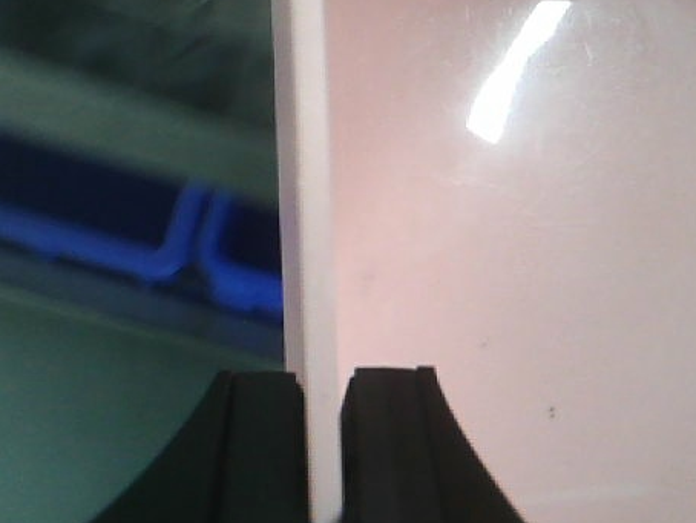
> Distance of the spot at pixel (39, 83) from the lens?
Depth: 29.8 centimetres.
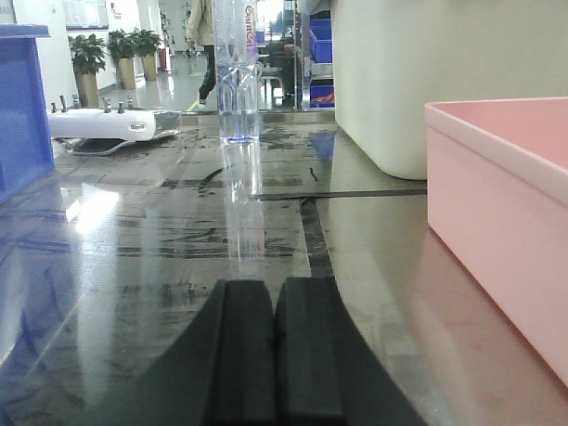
> Distance of the spot at pixel (227, 61) from the lens?
Depth: 61.6 centimetres.
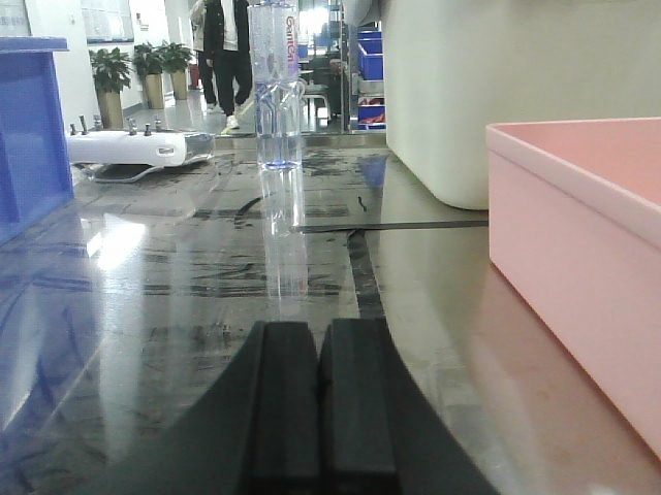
> Distance of the spot at pixel (297, 378) from the lens?
Depth: 9.1 centimetres.
